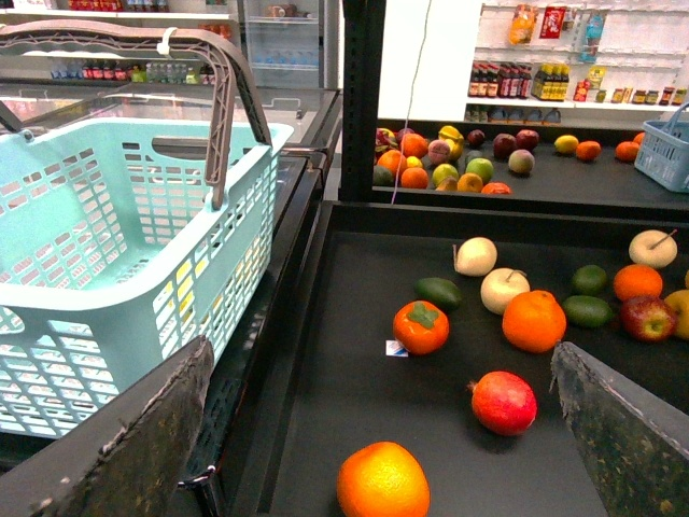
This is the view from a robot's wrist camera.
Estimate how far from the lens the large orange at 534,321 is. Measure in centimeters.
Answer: 66.4
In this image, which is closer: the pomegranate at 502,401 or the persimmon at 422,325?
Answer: pomegranate
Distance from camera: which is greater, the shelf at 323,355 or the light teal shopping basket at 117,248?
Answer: shelf
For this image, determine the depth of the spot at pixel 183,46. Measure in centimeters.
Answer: 31.4
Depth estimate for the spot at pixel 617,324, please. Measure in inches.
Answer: 30.1
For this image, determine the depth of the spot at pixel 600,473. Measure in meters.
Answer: 0.085
